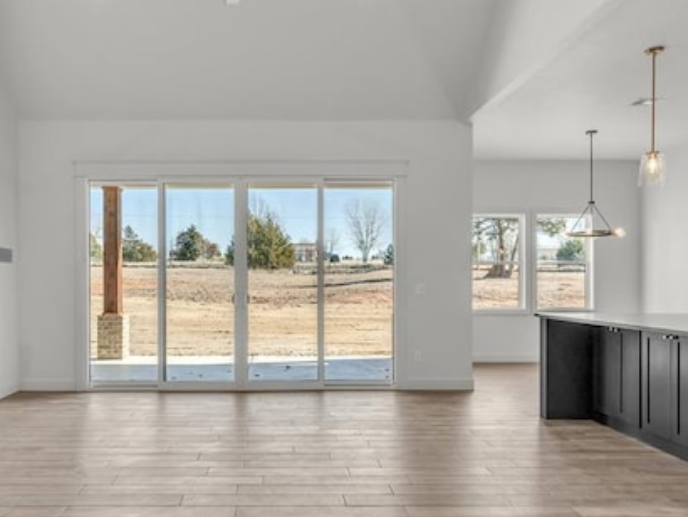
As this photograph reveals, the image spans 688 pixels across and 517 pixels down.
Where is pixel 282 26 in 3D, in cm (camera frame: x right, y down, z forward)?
(-60, -221, 646)

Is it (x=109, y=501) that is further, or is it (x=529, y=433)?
(x=529, y=433)

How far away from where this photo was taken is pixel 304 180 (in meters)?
7.29

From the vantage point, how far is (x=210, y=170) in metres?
7.14

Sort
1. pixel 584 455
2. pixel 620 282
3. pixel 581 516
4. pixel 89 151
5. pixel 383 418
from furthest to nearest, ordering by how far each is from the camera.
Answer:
1. pixel 620 282
2. pixel 89 151
3. pixel 383 418
4. pixel 584 455
5. pixel 581 516

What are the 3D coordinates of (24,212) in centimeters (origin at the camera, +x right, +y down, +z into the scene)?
(-341, -50, 689)

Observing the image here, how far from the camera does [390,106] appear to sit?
720cm

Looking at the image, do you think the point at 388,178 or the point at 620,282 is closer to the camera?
the point at 388,178

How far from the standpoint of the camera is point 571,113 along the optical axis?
7202 millimetres

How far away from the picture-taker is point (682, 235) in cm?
907

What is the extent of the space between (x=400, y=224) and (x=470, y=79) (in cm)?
162

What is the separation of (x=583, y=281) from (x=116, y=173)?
6.67m

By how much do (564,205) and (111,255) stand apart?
20.8 ft

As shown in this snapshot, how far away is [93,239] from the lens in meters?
7.07

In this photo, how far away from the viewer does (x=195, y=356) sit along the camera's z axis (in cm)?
710

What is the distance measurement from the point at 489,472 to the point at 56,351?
487cm

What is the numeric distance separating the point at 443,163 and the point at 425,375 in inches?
90.4

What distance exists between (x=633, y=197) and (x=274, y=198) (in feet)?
18.2

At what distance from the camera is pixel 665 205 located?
371 inches

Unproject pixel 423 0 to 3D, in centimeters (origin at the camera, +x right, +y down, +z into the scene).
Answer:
(72, -235, 632)

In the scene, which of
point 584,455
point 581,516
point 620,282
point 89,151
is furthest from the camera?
point 620,282

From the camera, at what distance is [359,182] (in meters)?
7.40

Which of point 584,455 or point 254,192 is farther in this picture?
point 254,192
